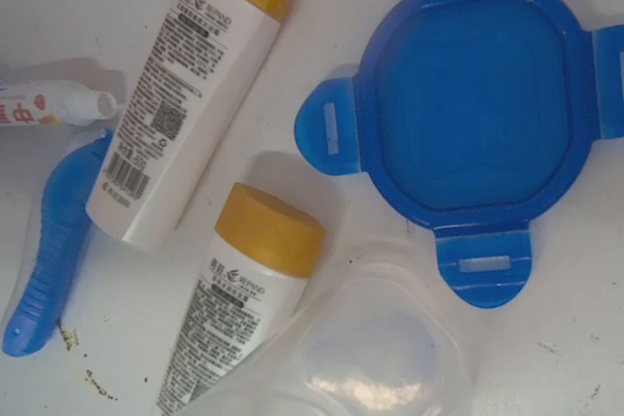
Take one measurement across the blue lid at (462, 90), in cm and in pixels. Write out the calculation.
Actual size ≈ 8.3 cm
Edge pixels: (380, 23), (573, 180)
Size in pixels = √((573 − 380)² + (180 − 23)²) = 249 px
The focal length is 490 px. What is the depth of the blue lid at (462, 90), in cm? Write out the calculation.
Depth = focal length × actual size / size in pixels = 490 × 8.3 / 249 = 16.3 cm
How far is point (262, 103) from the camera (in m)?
0.202
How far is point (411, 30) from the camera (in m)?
0.175
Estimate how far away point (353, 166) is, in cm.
18.4
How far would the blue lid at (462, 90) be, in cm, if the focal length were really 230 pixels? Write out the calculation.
Depth = focal length × actual size / size in pixels = 230 × 8.3 / 249 = 7.7 cm
